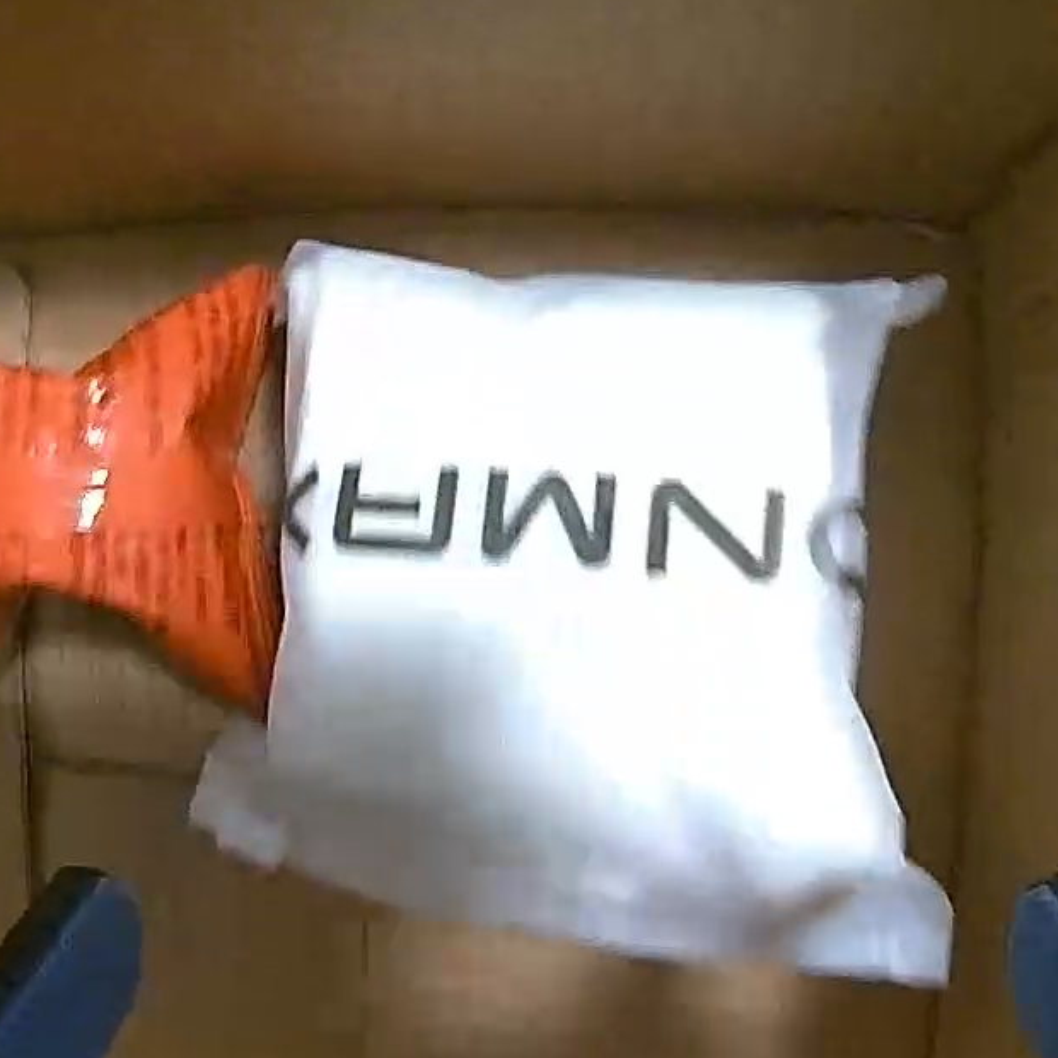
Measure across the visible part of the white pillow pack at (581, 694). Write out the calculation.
Real size ≈ 10.2 cm
Endpoints: (568, 941), (604, 274)
Size in pixels = √((604 − 568)² + (941 − 274)²) = 668 px
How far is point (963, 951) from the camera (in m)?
0.181
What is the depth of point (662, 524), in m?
0.141
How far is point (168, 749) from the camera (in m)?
0.206
